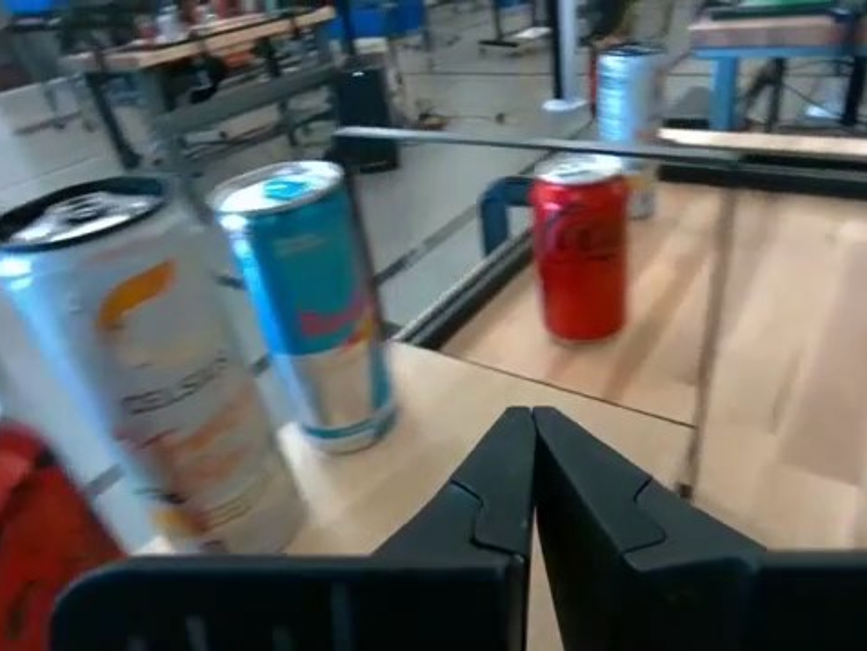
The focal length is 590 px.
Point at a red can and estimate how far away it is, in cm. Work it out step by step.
Pixel: (578, 197)
Opposite edges: (579, 155), (579, 339)
Apparent span = 339 - 155 = 184 px
Actual span: about 12.6 cm
Distance = focal length * actual span / apparent span = 590 * 12.6 / 184 = 40.4 cm
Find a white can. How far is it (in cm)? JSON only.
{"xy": [99, 266], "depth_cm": 16.7}
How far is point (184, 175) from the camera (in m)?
3.226
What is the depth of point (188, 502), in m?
0.215
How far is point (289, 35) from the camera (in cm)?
353.5
